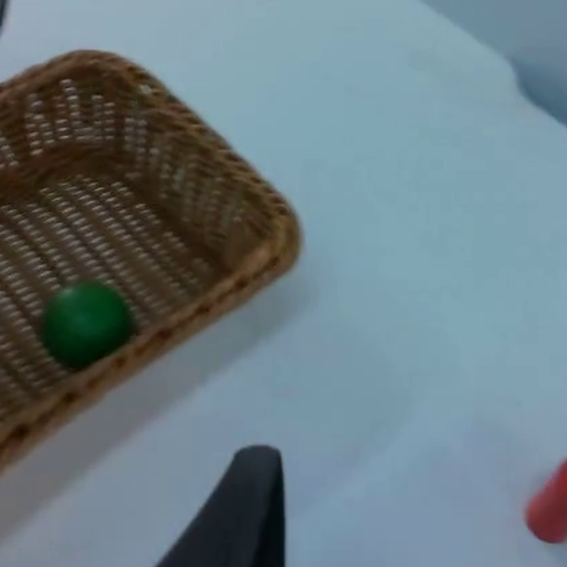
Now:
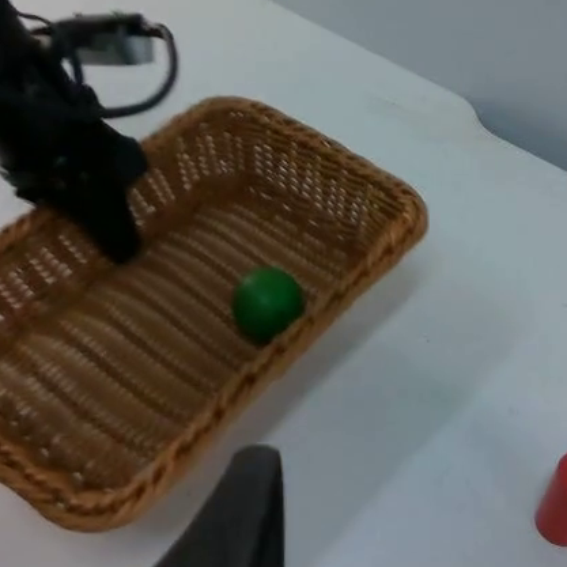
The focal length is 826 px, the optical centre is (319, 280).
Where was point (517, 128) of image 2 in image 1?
[558, 97]
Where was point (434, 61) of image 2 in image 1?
[482, 15]
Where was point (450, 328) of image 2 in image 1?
[465, 306]
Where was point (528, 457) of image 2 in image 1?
[527, 448]
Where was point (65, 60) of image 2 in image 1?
moved
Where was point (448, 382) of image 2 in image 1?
[456, 362]
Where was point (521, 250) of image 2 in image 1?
[546, 231]
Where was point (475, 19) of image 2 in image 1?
out of view
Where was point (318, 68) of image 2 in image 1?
[360, 8]
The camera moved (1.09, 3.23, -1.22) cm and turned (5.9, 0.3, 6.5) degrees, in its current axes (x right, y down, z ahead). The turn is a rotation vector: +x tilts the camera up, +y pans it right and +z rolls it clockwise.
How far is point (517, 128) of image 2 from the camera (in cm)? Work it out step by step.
In image 1: (558, 97)
Lens distortion: small
With the camera's turn undone = (558, 97) rotated by (-5.9, -0.3, -6.5) degrees = (532, 160)
Disparity in y = 160 - 128 = 32 px
Pixels from centre = 160 - 280 = -120 px
Depth = (focal length * move down - pixels from centre * move ahead) / disparity = (826 * 3.23 - (-120) * (-1.22)) / 32 = (2667.98 - 146.4) / 32 = 2521.58 / 32 = 78.8 cm
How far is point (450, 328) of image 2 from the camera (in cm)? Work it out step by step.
In image 1: (465, 306)
Lens distortion: small
With the camera's turn undone = (465, 306) rotated by (-5.9, -0.3, -6.5) degrees = (468, 375)
Disparity in y = 375 - 328 = 47 px
Pixels from centre = 375 - 280 = 95 px
Depth = (focal length * move down - pixels from centre * move ahead) / disparity = (826 * 3.23 - 95 * (-1.22)) / 47 = (2667.98 - (-115.9)) / 47 = 2783.88 / 47 = 59.2 cm
